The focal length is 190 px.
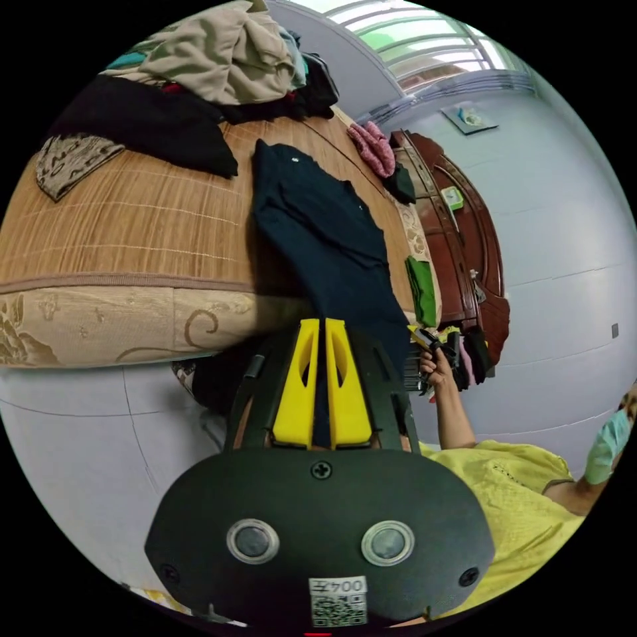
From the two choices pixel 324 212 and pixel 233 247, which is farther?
pixel 324 212

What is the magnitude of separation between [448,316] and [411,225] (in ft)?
2.03

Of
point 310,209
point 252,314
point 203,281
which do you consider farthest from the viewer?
point 310,209

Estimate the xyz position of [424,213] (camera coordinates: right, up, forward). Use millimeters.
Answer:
(726, 770, 1046)

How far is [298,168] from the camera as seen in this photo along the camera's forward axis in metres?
0.35

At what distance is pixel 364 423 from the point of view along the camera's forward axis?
66mm

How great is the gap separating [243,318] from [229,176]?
0.797 ft

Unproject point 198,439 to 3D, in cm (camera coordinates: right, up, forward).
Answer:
(-44.5, -41.6, 51.8)

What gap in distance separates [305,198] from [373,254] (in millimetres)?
259

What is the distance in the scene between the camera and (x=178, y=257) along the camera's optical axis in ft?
0.57

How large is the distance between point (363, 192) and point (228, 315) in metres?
0.73

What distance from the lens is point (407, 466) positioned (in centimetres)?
4.5

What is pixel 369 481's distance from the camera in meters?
0.04

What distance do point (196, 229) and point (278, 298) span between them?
0.15 metres

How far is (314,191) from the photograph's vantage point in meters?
0.38

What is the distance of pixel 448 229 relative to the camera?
38.77 inches

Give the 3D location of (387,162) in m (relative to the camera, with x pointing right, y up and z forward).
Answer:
(0.363, 0.883, 0.749)

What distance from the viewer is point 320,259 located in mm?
347

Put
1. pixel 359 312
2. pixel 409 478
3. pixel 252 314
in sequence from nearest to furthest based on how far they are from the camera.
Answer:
1. pixel 409 478
2. pixel 252 314
3. pixel 359 312

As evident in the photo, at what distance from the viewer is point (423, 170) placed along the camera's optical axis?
1043 mm

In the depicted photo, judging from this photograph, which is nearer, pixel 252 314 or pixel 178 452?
pixel 252 314

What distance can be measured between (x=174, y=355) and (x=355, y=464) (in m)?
0.29

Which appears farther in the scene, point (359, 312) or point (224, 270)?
point (359, 312)
